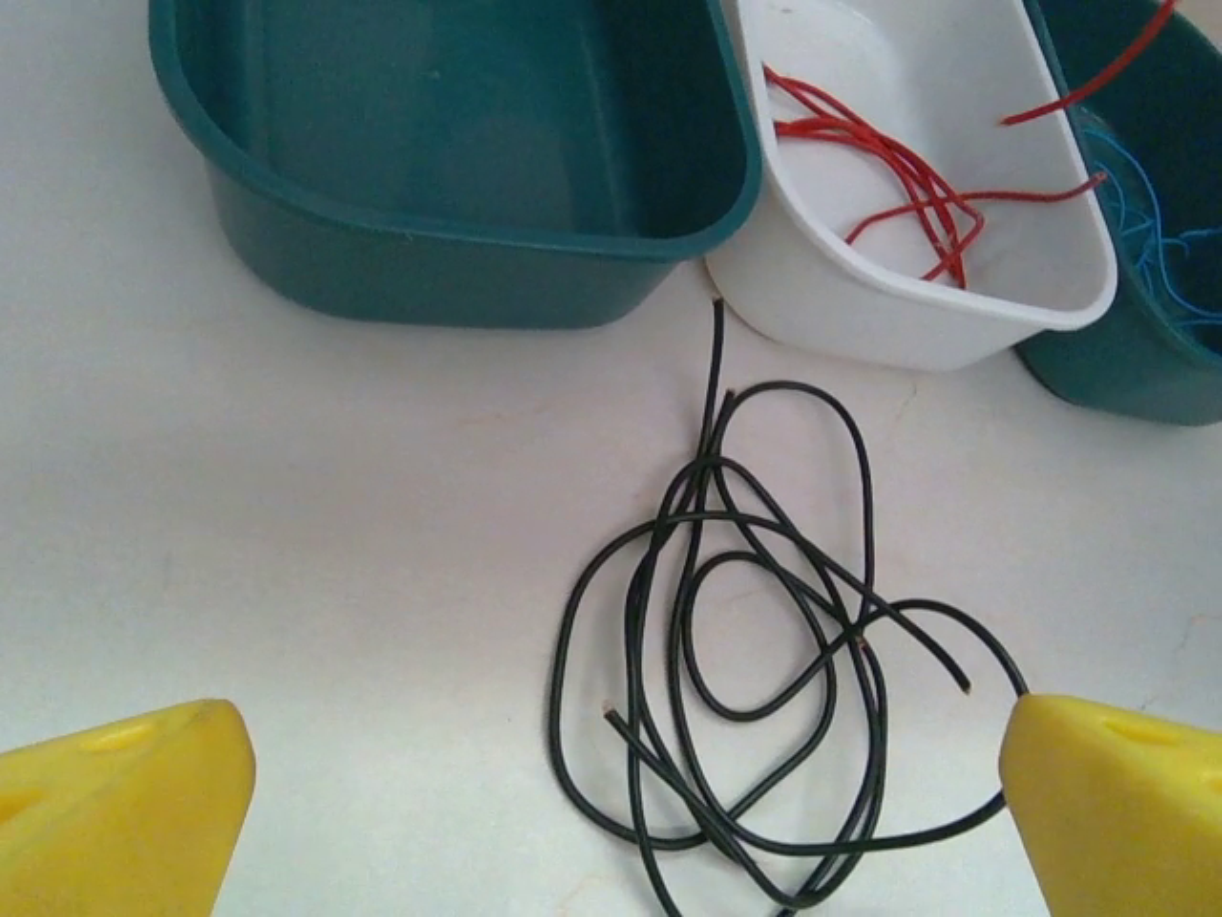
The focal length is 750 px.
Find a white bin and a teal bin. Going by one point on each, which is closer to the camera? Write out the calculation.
White bin: at (930, 71), depth ≈ 37.7 cm
Teal bin: at (493, 163), depth ≈ 26.8 cm
Depths: 26.8 < 37.7
Closer to the camera: teal bin
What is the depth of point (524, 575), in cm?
22.0
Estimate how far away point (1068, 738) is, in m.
0.08
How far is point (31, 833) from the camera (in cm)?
6.3
